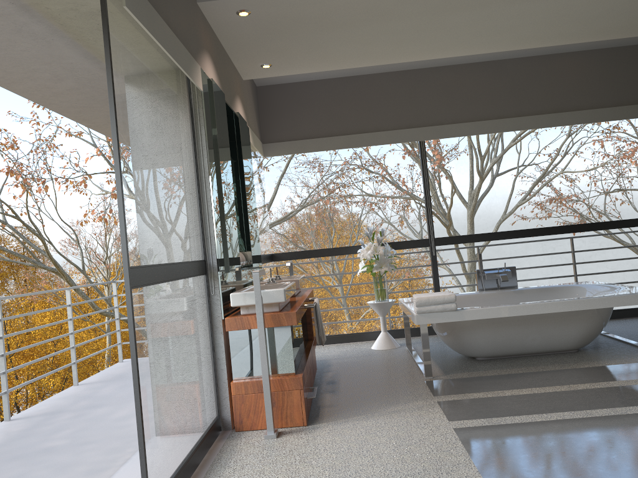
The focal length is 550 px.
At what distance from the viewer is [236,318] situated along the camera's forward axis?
11.3 feet

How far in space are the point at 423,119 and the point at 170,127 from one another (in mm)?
2773

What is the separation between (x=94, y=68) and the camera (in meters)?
3.38

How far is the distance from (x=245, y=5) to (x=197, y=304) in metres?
2.36

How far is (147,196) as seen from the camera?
4.88m

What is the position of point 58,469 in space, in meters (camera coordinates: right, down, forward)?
(-1.45, 1.31, 3.07)

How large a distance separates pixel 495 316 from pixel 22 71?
3.66m

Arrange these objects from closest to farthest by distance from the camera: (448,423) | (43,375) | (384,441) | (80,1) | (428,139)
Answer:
(80,1)
(384,441)
(448,423)
(43,375)
(428,139)

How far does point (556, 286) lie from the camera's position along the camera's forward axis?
17.7ft

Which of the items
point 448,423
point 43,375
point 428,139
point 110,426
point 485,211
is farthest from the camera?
point 485,211

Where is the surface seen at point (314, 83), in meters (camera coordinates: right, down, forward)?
(-0.05, -1.71, 6.28)

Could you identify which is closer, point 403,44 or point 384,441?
point 384,441

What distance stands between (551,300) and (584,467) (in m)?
2.02

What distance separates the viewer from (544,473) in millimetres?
2434

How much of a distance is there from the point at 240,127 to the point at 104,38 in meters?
2.48

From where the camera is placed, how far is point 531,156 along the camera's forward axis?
789cm

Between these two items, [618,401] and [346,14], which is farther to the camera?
[346,14]

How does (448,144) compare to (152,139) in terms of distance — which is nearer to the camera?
(152,139)

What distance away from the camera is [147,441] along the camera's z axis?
4378 millimetres

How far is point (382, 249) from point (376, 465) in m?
3.08

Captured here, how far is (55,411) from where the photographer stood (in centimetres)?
439

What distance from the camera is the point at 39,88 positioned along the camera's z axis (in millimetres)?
3645

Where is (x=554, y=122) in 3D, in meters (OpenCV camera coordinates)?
(2.61, -1.23, 6.13)
